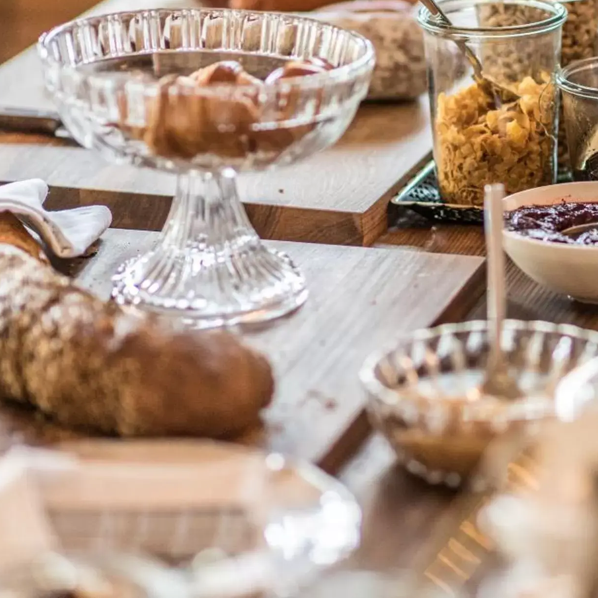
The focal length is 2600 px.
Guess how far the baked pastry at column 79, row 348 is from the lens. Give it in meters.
Somewhere near 1.48 m.
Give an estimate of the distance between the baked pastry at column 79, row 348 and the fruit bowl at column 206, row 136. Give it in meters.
About 0.16 m apart.
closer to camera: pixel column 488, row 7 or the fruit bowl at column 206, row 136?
Pretty sure it's the fruit bowl at column 206, row 136.
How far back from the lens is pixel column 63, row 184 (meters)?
Somewhere near 1.90 m.
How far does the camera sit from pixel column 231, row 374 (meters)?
It's roughly 1.47 m from the lens.
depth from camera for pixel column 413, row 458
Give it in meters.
1.45 m.
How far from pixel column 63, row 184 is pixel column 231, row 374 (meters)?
0.47 m or so.
